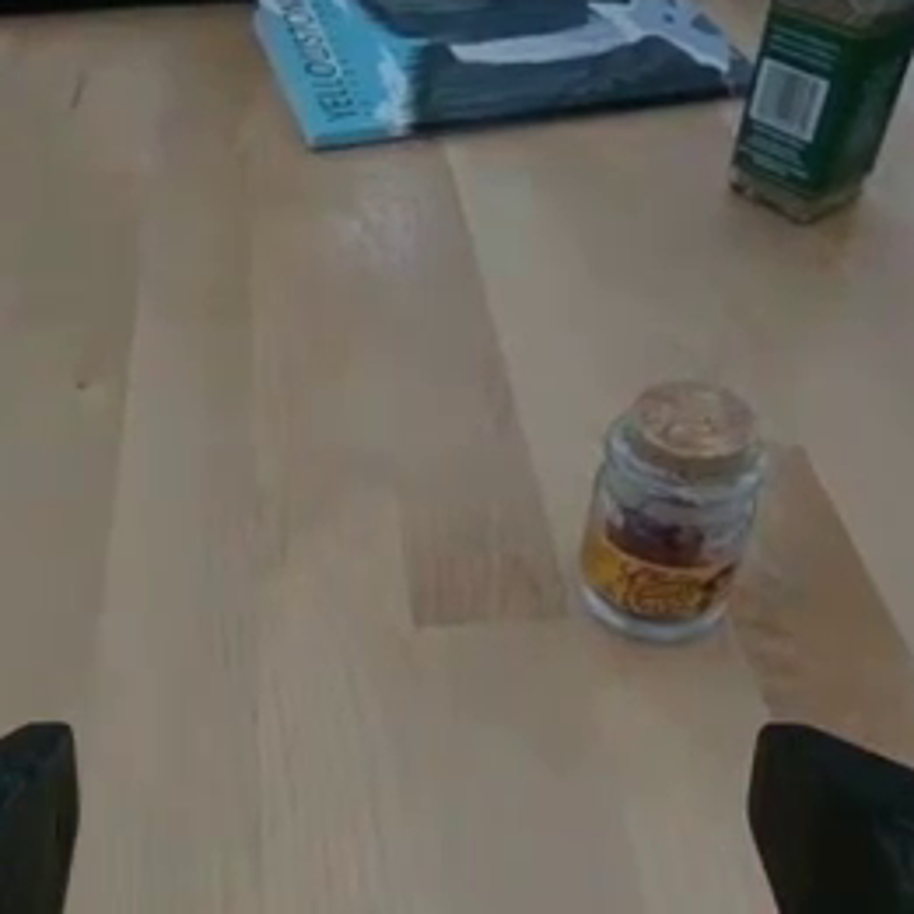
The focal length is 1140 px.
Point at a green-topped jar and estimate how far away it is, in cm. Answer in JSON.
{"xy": [828, 71], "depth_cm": 41.0}
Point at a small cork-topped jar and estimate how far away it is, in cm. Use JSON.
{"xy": [670, 513], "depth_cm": 27.0}
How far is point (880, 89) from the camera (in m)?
0.416
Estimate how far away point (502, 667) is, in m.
0.291
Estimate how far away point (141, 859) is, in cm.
25.6
